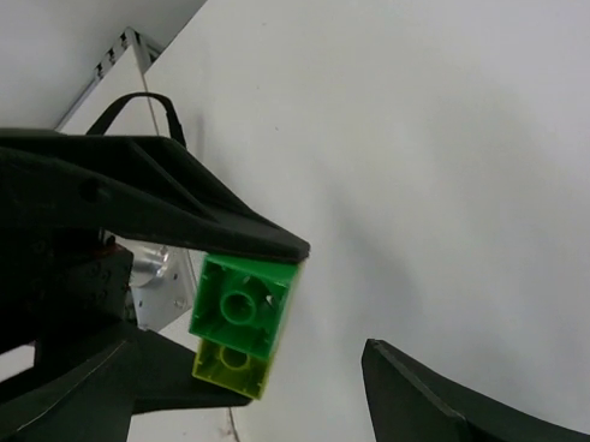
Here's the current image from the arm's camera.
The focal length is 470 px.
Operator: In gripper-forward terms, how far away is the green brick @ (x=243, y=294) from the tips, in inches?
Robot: 1.0 in
